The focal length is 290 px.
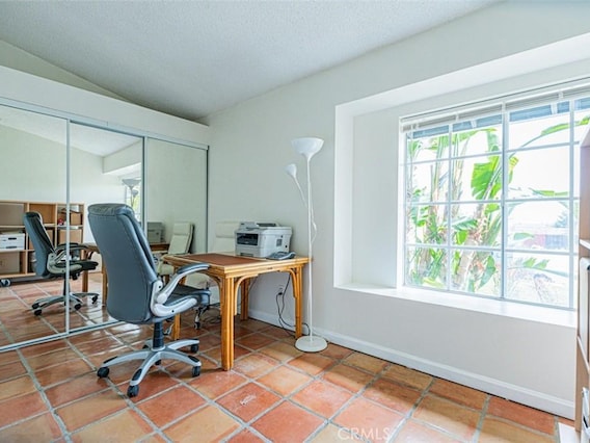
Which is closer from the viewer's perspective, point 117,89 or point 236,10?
point 236,10

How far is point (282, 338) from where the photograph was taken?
2740 millimetres

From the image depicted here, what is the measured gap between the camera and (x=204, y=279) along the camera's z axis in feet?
10.1

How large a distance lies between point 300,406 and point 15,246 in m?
2.98

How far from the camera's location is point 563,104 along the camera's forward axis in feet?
6.30

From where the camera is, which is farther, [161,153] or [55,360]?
[161,153]

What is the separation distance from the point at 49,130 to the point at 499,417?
4.08 meters

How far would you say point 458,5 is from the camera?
1863mm

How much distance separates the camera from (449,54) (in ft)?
6.55

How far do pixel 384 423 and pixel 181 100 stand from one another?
3.87m

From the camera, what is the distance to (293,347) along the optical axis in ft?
8.34

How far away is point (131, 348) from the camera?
2480 mm

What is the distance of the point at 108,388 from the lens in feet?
6.22

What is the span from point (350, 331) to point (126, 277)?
1818 millimetres

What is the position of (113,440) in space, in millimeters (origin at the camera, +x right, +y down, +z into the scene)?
(-901, 1089, 1458)

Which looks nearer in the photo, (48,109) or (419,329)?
(419,329)

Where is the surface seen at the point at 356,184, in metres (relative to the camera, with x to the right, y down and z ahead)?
(0.61, -0.36, 2.82)

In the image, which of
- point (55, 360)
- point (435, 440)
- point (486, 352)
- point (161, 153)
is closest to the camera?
point (435, 440)

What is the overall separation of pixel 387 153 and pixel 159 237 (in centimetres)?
278

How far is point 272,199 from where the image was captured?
10.3ft

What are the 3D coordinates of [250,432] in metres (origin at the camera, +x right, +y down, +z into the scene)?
(-0.23, 1.10, 1.52)

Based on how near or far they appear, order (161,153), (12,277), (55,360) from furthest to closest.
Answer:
(161,153), (12,277), (55,360)

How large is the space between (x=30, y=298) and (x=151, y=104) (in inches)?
103
